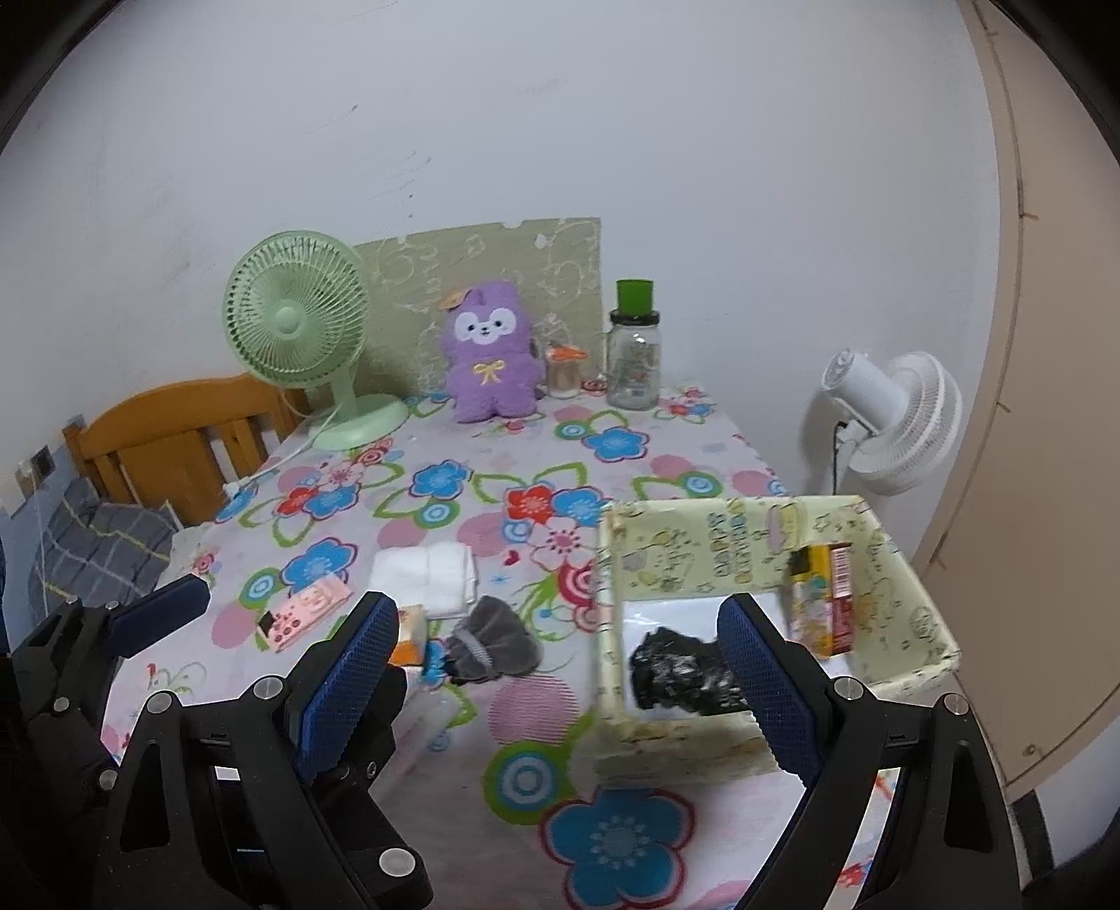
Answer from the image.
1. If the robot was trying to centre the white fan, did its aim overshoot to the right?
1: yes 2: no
2
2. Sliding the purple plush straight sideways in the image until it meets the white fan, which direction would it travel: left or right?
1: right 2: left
1
